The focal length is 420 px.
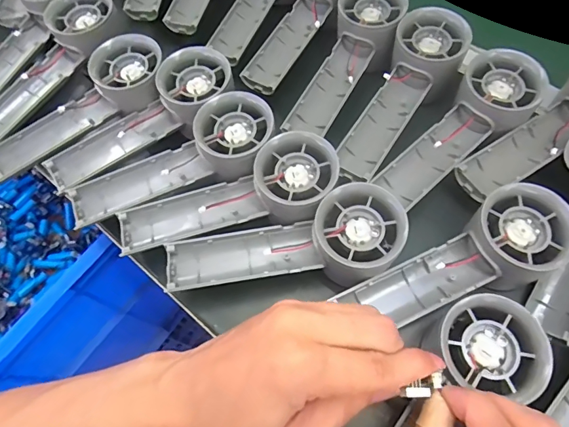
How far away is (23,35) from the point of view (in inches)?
14.92

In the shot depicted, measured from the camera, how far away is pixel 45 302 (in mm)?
415

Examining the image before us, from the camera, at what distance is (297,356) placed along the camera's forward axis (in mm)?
182

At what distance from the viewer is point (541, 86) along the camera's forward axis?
0.957 feet

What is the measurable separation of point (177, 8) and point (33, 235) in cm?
56.5

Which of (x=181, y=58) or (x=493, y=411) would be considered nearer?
(x=493, y=411)

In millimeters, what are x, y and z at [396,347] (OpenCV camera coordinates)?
(55, 65, 204)

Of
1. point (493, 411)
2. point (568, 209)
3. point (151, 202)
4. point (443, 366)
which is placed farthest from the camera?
point (151, 202)

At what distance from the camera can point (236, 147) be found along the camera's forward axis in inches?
11.84

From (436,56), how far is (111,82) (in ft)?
0.853

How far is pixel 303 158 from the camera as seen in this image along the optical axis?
0.294 meters

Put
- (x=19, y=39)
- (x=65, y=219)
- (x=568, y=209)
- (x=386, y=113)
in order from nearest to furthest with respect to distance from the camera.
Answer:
(x=568, y=209) → (x=386, y=113) → (x=19, y=39) → (x=65, y=219)

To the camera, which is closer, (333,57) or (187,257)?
(187,257)

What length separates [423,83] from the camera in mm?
327

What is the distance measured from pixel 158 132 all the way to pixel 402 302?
22.5cm

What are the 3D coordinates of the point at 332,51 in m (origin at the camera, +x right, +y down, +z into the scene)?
(0.042, -0.140, 0.351)

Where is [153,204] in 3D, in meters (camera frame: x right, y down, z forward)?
(-0.094, -0.007, 0.302)

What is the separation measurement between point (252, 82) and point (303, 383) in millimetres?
254

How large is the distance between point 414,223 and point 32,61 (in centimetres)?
36.6

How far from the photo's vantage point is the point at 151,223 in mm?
307

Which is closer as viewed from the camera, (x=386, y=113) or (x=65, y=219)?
(x=386, y=113)

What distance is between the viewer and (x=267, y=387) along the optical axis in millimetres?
182

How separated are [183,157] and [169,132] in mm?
24
